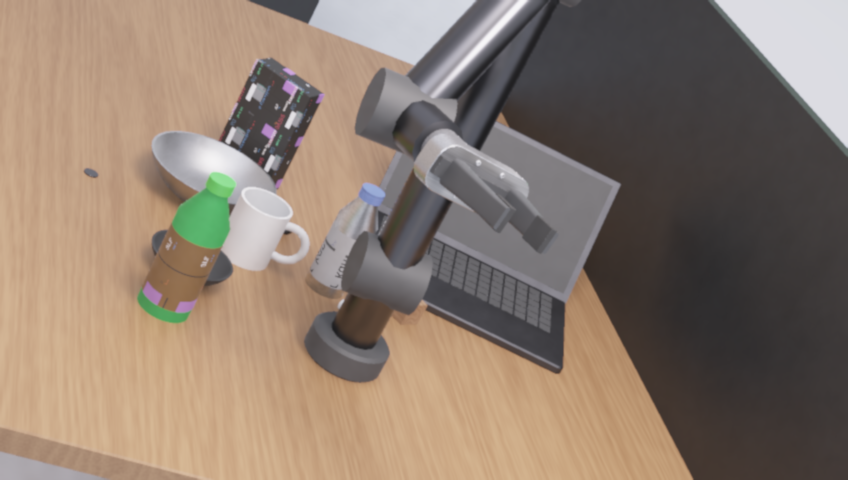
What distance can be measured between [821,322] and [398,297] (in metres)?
0.502

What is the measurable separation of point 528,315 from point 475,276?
9.2 centimetres

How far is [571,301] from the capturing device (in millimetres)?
2315

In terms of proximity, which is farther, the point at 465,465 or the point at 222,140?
the point at 222,140

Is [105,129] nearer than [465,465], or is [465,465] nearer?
[465,465]

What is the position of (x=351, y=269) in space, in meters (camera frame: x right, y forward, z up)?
(-0.081, 1.803, -0.033)

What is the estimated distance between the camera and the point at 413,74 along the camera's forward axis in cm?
161.4

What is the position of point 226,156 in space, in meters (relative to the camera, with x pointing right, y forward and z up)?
(-0.259, 2.110, 0.110)

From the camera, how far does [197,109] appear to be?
2.282 meters

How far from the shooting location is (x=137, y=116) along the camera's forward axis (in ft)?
7.117

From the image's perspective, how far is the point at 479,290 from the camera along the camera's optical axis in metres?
2.168

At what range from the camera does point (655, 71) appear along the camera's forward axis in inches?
95.53

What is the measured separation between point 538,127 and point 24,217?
3.767 ft

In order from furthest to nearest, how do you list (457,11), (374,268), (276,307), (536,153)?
(457,11) > (536,153) > (276,307) > (374,268)

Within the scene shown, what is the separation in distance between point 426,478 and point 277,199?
430mm

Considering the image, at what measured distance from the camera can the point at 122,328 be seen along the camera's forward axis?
1701mm

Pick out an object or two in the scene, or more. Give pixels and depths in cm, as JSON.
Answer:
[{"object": "bowl", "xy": [201, 160], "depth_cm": 209.9}, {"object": "bottle", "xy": [342, 241], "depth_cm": 194.3}]

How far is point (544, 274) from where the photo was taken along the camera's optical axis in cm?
227.0
